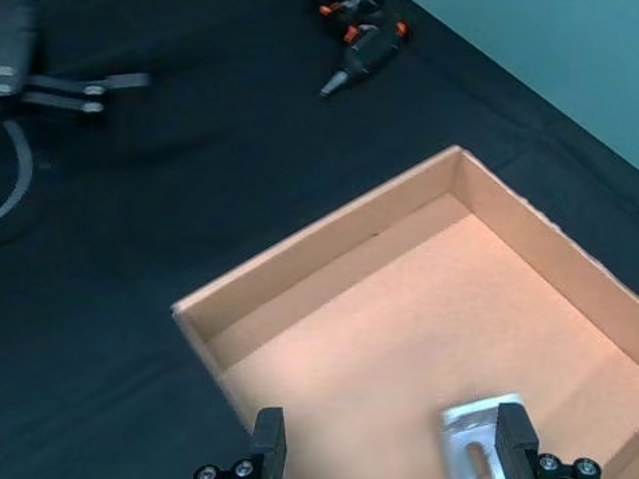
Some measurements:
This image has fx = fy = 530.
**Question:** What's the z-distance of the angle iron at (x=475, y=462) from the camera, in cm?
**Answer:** Maybe 25.7 centimeters.

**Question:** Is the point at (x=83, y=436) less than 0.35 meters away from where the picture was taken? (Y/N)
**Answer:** Y

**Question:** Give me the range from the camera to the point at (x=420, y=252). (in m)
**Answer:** About 0.335 meters from the camera.

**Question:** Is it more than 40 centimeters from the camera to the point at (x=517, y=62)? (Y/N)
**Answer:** Y

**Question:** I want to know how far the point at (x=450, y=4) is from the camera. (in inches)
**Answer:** Roughly 33.4 inches from the viewpoint.

